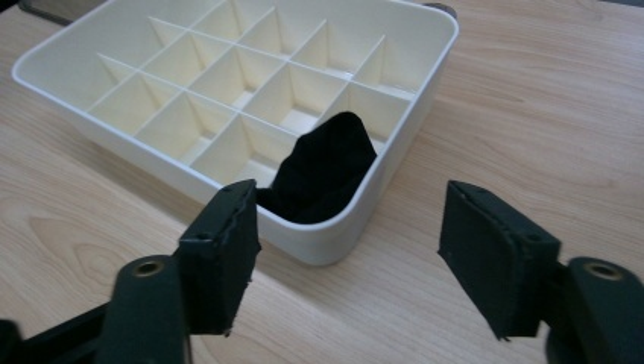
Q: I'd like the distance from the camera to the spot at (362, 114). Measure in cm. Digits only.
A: 26.6
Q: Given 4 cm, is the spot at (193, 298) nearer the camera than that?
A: nope
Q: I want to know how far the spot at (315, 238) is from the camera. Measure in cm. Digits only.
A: 16.7
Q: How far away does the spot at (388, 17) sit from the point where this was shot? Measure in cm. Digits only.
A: 26.3
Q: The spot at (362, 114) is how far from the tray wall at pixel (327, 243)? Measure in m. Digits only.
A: 0.127
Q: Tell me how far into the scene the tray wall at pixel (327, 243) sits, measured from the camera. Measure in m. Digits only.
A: 0.180
